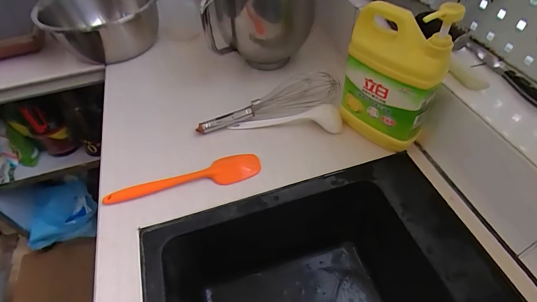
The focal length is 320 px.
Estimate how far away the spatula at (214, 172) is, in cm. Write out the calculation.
Edges: (102, 202), (260, 162)
Actual span ≈ 27.7 cm
Span in pixels = sqrt((260 - 102)^2 + (202 - 162)^2) = 163 px
Distance = focal length * actual span / span in pixels = 320 * 27.7 / 163 = 54.4 cm
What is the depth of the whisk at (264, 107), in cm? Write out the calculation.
Edges: (197, 126), (341, 86)
Actual span ≈ 30.1 cm
Span in pixels = sqrt((341 - 197)^2 + (126 - 86)^2) = 149 px
Distance = focal length * actual span / span in pixels = 320 * 30.1 / 149 = 64.6 cm
